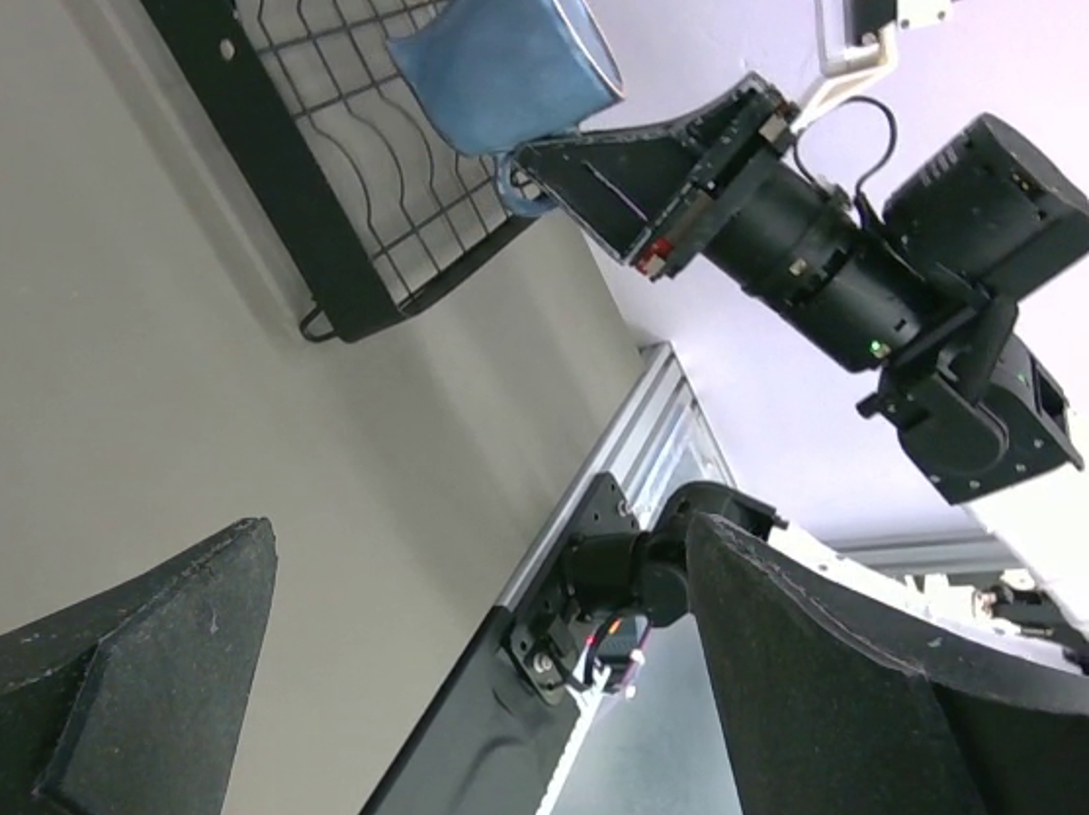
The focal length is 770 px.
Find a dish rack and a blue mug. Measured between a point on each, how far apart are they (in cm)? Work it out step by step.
Dish rack: pixel (278, 182), depth ~ 39.2 cm
Blue mug: pixel (503, 51), depth ~ 34.7 cm
Gap across the image ~ 12.3 cm
Depth gap = 39.2 - 34.7 = 4.5 cm
Straight-line distance = sqrt(gap across the image**2 + depth gap**2) = sqrt(12.3**2 + 4.5**2) = 13.1 cm
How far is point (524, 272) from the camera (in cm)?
62.5
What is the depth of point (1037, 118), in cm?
55.6
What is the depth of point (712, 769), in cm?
71.2
